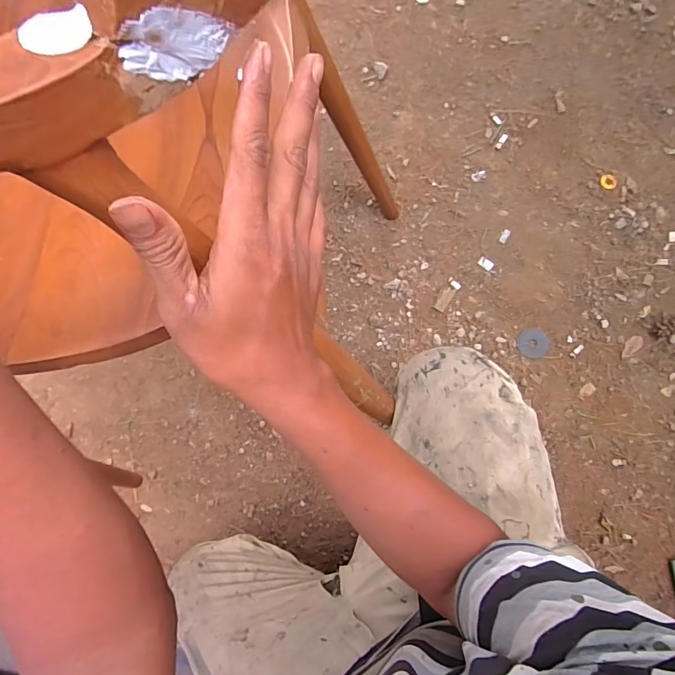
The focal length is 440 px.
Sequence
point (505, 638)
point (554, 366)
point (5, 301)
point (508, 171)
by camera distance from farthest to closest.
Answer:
point (508, 171)
point (554, 366)
point (5, 301)
point (505, 638)

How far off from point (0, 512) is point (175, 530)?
0.722 m

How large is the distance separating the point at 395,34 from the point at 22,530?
1146mm

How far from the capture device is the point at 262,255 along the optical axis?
9.56 inches

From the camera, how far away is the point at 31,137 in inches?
7.42

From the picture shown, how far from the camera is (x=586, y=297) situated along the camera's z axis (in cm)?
83.3

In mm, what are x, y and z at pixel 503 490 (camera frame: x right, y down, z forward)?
(184, 170, 449)

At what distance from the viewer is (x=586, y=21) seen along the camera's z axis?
974 mm

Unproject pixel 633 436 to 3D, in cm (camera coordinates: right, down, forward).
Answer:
(56.7, 18.8, 75.8)

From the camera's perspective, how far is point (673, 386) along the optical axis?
2.506ft

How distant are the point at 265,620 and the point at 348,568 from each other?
13.2 cm

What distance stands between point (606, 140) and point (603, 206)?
16.3 centimetres

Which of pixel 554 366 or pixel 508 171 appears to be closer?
pixel 554 366

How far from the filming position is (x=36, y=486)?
0.812ft

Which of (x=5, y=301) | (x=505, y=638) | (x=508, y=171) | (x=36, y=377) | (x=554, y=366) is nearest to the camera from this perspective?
(x=505, y=638)

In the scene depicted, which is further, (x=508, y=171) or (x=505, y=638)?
(x=508, y=171)

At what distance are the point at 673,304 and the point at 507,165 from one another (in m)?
0.434

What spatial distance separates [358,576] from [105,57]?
1.684 feet

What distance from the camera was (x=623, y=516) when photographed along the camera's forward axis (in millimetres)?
731

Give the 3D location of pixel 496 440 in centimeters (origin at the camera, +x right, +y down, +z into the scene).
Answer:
(18.5, 11.9, 47.6)

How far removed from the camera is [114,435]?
94.9 centimetres

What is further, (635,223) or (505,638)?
(635,223)

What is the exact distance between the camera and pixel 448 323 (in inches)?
34.12
